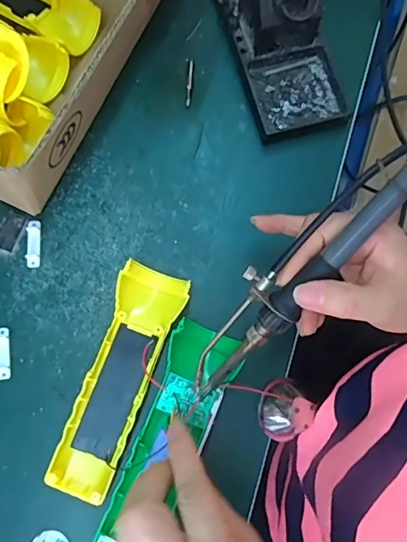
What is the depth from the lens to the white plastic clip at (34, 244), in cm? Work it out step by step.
Edge pixels: (33, 220), (32, 268)
True size across the view ≈ 3.8 cm
Apparent size = √((33 - 32)² + (268 - 220)²) = 48 px
Focal length ≈ 490 px
Distance = focal length · true size / apparent size = 490 · 3.8 / 48 = 38.8 cm
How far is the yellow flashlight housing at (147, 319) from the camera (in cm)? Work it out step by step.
Edge pixels: (159, 272), (75, 497)
True size across the view ≈ 17.2 cm
Apparent size = √((159 - 75)² + (497 - 272)²) = 240 px
Distance = focal length · true size / apparent size = 490 · 17.2 / 240 = 35.1 cm
